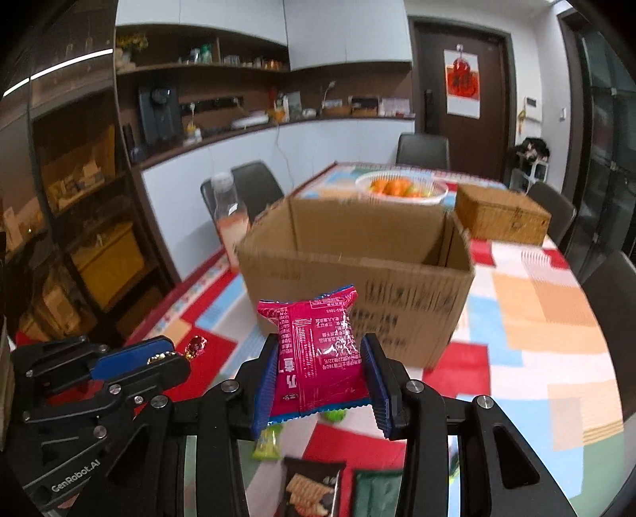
Farther one, the point at <216, 109> or the point at <237, 173>? point at <216, 109>
What's nearer the camera in this picture, the point at <431, 411> or the point at <309, 334>? point at <431, 411>
Assess if the point at <514, 353> is at a larger distance from the camera than the point at <169, 325>. (yes/no) no
what's the real distance the point at <431, 411> to the point at <237, 173>
Give it in inches. Round it. Number only. 41
how far is the point at <169, 325> from the point at <216, 109> in real life
Give it in inches. Round it. Number only. 67
